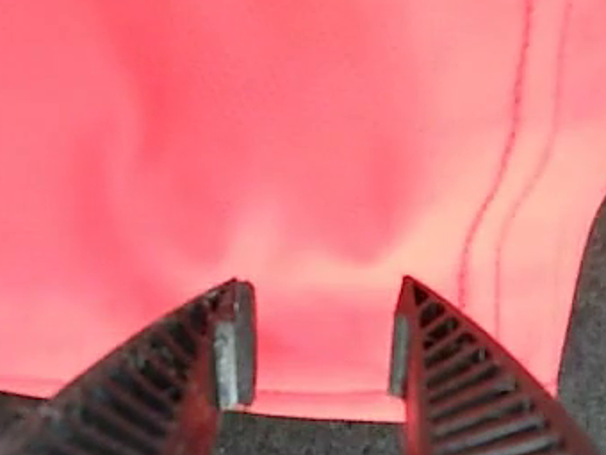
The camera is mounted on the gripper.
- Tell me which of point (x=188, y=439) and point (x=603, y=84) is more distant from the lens.
A: point (x=188, y=439)
B: point (x=603, y=84)
- B: point (x=603, y=84)
- How much distance separates the camera from point (x=523, y=120)?
A: 0.142 metres
B: 0.570 metres
C: 0.071 metres
D: 0.285 metres
- A: 0.142 metres
- Depth estimate for point (x=280, y=173), please.
A: 0.146 metres
B: 0.089 metres
- A: 0.146 metres
- Could you estimate how far point (x=49, y=95) is from the camera?
A: 0.143 metres
B: 0.306 metres
- A: 0.143 metres
- Depth reading at point (x=152, y=91)?
A: 0.218 metres
B: 0.143 metres
- B: 0.143 metres
- what is distance of point (x=161, y=141) to the camera
A: 0.245 metres
B: 0.146 metres
- B: 0.146 metres
